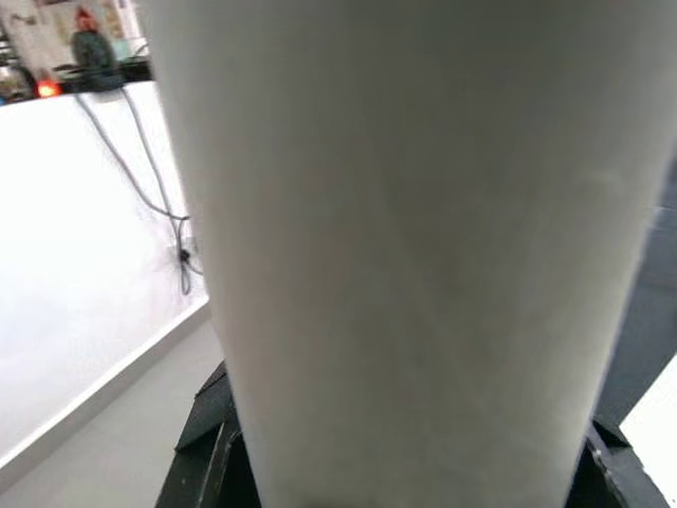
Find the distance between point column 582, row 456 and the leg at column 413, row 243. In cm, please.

Approximately 5.1 cm.

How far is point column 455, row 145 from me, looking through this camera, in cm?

That's 3.9 cm.

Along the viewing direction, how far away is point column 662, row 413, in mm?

222 mm.

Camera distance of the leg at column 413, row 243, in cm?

The depth is 4.3 cm.

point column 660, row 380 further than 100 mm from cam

Yes

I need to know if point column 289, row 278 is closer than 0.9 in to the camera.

No

